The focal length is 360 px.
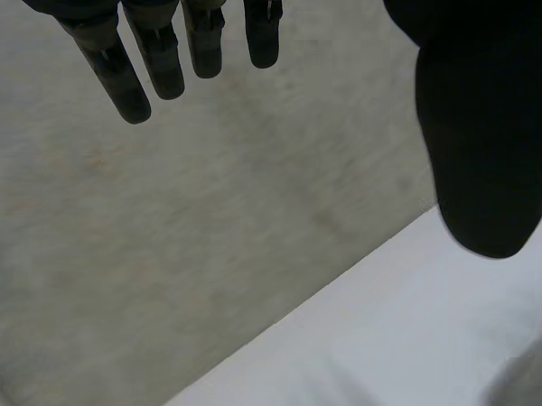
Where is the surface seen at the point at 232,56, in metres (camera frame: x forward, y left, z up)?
(0.648, 0.070, 0.270)

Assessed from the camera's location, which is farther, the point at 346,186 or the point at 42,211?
the point at 346,186

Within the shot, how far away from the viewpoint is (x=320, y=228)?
2.201 feet

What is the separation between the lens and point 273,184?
2.153ft

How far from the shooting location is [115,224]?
60.2 cm

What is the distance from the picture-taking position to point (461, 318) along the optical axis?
355 millimetres

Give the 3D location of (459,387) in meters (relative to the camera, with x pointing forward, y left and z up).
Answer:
(0.283, -0.153, -0.150)

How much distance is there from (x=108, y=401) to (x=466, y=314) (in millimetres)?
569

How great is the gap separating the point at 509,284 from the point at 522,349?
95 millimetres

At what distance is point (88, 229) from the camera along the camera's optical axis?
594mm

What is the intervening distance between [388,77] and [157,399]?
2.423 ft

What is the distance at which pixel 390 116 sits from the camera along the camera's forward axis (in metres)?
0.70

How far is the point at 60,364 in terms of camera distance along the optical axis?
0.58m

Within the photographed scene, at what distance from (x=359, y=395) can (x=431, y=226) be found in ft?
1.22

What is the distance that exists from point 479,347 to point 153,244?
495 mm

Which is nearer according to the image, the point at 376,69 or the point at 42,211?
the point at 42,211

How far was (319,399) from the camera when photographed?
369 millimetres

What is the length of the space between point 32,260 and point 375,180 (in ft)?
2.03

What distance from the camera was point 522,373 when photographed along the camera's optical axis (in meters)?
0.26

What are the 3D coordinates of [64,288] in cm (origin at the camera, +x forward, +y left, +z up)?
(58.5, 34.0, -14.1)
